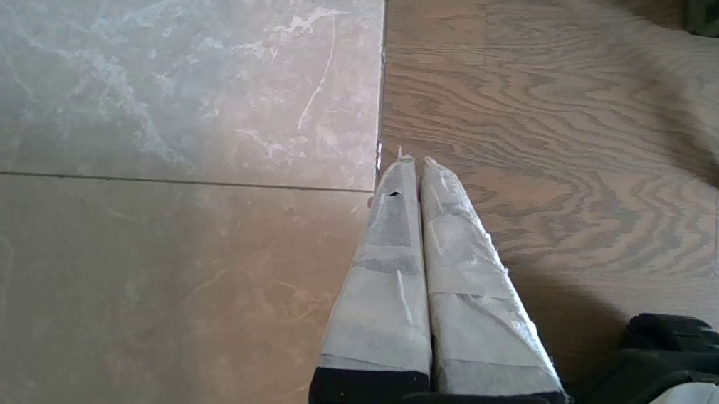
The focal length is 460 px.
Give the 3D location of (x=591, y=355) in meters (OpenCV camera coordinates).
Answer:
(0.298, 0.197, 0.579)

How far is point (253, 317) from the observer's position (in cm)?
59.2

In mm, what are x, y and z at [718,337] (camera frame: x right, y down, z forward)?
(373, 141, 462)

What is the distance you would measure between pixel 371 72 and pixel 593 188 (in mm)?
322

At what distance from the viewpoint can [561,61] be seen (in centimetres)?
57.9

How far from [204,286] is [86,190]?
0.200 metres

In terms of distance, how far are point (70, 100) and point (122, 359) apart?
1.132 feet

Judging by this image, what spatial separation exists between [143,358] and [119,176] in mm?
237

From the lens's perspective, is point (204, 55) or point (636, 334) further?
point (204, 55)

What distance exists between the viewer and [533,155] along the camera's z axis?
0.582 meters

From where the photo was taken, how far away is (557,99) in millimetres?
580

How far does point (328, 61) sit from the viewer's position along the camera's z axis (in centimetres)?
59.3

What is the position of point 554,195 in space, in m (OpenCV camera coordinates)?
(0.252, -0.009, 0.580)

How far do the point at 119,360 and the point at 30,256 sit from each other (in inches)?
7.15

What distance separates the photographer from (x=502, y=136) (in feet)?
1.914

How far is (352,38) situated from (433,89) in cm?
12.4

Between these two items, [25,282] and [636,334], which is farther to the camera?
[25,282]

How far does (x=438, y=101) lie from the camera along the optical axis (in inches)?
23.12

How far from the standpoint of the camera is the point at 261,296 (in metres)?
0.592

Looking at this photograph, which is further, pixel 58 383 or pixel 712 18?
pixel 58 383

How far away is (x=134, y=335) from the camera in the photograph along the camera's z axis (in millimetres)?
603
